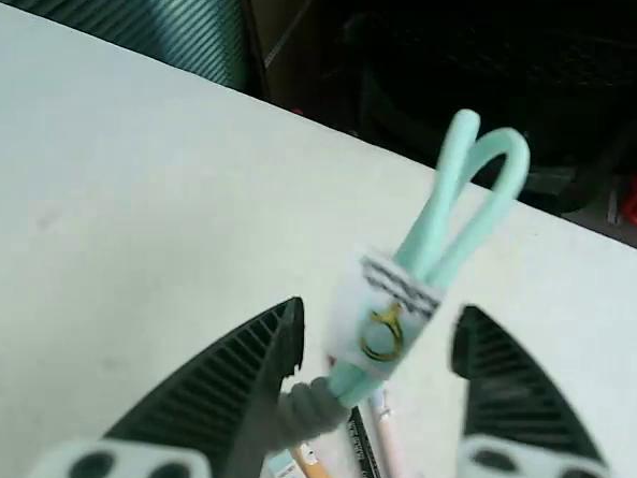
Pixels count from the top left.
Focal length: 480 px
Prompt: What's nearer the camera in this picture, the spot at pixel <502, 294> or the spot at pixel <416, 419>?
Response: the spot at pixel <416, 419>

Prompt: How far into the scene is the spot at pixel <411, 476>, counting from the camera?
Response: 32.5 cm

Prompt: How much farther off is the spot at pixel <273, 70> than the spot at pixel <81, 365>?
Response: 87.8 cm

Prompt: Of the spot at pixel <258, 53> and the spot at pixel <104, 53>, which one is farther from the camera?
Response: the spot at pixel <258, 53>

Prompt: How much distance lies between the spot at pixel <258, 53> and the spot at pixel <273, 70>, point to point?
Response: 6.5 cm

Prompt: Give an estimate of the distance between the spot at pixel <104, 53> and the spot at pixel <416, 419>.
Response: 45.9 cm

Prompt: I want to know how far the spot at pixel <411, 476> is from the spot at pixel <81, 365>.
Response: 24.2 cm

